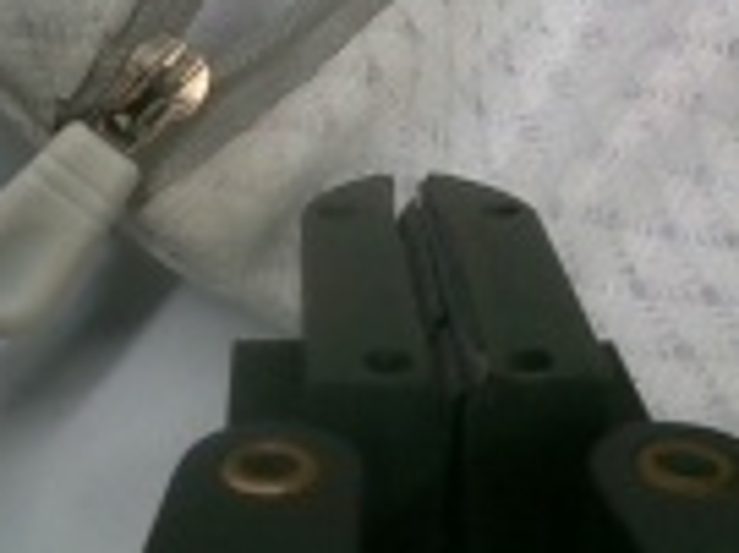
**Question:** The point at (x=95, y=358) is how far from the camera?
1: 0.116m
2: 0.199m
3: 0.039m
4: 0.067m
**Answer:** 1

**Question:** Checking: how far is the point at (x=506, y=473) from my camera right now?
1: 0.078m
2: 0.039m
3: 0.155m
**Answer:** 1

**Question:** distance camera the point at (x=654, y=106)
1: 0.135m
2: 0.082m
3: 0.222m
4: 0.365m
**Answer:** 1

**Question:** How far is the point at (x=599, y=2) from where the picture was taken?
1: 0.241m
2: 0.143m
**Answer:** 2

